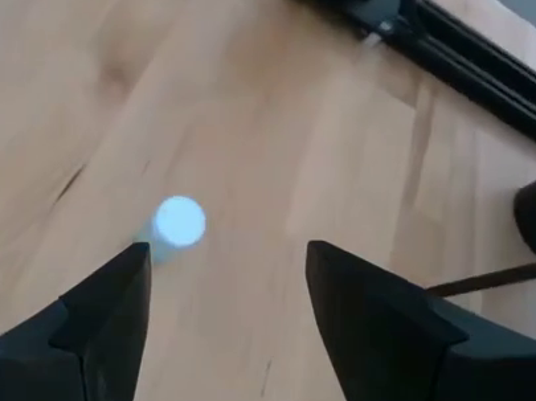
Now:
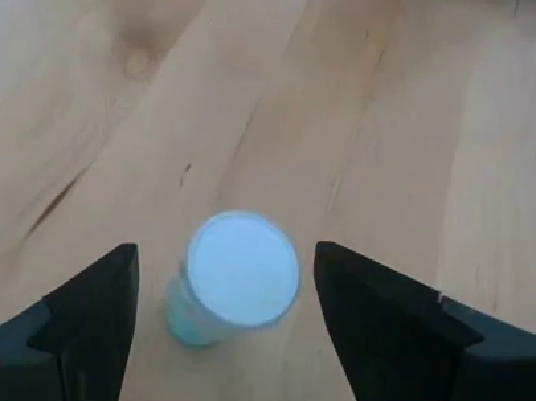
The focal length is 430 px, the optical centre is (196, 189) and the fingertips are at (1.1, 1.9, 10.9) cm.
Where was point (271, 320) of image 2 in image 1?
[196, 244]
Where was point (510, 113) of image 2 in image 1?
[341, 132]
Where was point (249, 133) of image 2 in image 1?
[185, 140]
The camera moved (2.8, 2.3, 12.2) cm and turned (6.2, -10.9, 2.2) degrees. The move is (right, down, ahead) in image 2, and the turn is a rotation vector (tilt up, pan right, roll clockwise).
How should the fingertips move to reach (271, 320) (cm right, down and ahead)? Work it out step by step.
Match in image 1: (196, 244)
Lens distortion: small, but the parallax is too slight for a reliable depth
Estimated depth: about 9.6 cm
Right of the camera = (x - centre x) * depth / focal length = (271 - 196) * 9.6 / 430 = 1.7 cm
Down from the camera = (y - centre y) * depth / focal length = (320 - 189) * 9.6 / 430 = 2.9 cm
Offset = (right, down, depth) - fingertips = (1.7, 2.9, 9.6) - (1.1, 1.9, 10.9) = (0.6, 1.0, -1.3) cm
Would closing now pinch that exact spot? yes
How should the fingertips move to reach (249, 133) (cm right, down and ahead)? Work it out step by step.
Match in image 1: (185, 140)
Lens distortion: small
With the camera's turn undone = (185, 140) rotated by (-6.2, 10.9, -2.2) degrees = (266, 185)
Parallax in y = 185 - 133 = 52 px
Pixels from centre = 185 - 189 = -4 px
Depth = (focal length * move down - pixels from centre * move ahead) / parallax = (430 * 2.3 - (-4) * 12.2) / 52 = (989 - (-48.8)) / 52 = 1037.8 / 52 = 20.0 cm
Right of the camera = (x - centre x) * depth / focal length = (249 - 196) * 20.0 / 430 = 2.5 cm
Down from the camera = (y - centre y) * depth / focal length = (133 - 189) * 20.0 / 430 = -2.6 cm
Offset = (right, down, depth) - fingertips = (2.5, -2.6, 20.0) - (1.1, 1.9, 10.9) = (1.4, -4.5, 9.1) cm
Would closing now pinch that exact spot? no
